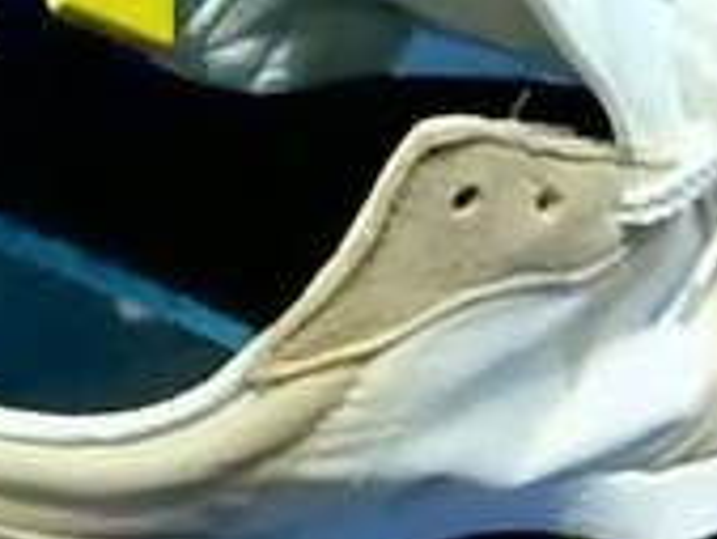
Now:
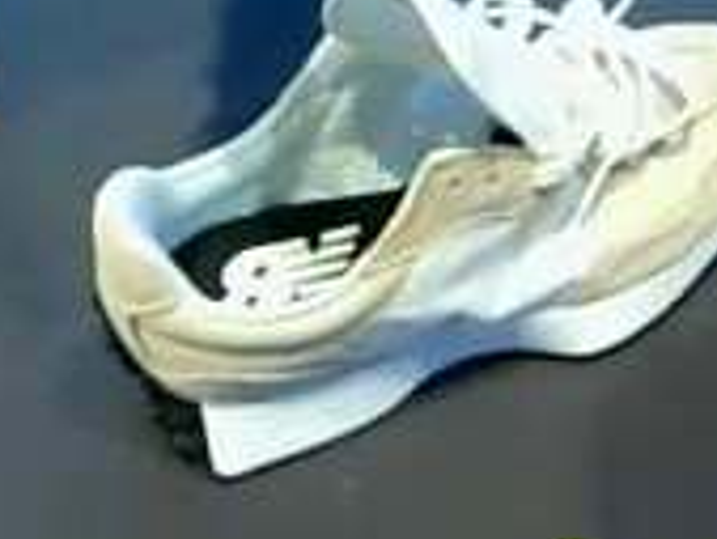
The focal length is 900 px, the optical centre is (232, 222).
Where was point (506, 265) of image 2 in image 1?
[553, 387]
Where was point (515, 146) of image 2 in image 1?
[594, 134]
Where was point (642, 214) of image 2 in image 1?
out of view
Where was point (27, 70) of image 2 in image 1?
out of view
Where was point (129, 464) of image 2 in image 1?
out of view
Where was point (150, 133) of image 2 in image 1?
hidden
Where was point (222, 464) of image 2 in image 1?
out of view
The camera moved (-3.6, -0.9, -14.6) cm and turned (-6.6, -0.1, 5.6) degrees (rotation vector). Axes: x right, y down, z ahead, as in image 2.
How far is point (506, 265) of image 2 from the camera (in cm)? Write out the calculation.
In image 1: (553, 387)
Lens distortion: too large to triangulate
Depth by eye ≈ 29.3 cm
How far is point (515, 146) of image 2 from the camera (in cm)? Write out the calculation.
In image 1: (594, 134)
Lens distortion: too large to triangulate
Depth by eye ≈ 27.7 cm
